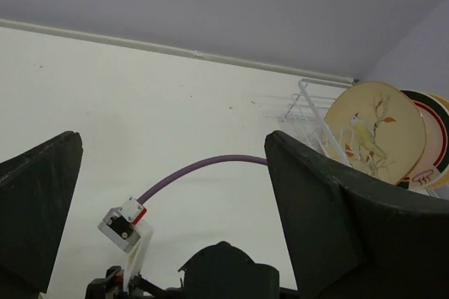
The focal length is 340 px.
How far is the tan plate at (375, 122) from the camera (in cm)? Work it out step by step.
Physical span ≈ 18.3 cm
Edges: (342, 94), (414, 166)
Span in pixels = sqrt((414 - 342)^2 + (166 - 94)^2) = 102 px
Depth = focal length * physical span / span in pixels = 340 * 18.3 / 102 = 61.0 cm
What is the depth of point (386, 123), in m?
0.595
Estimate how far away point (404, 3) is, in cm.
81.7
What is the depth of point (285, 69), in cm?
89.7
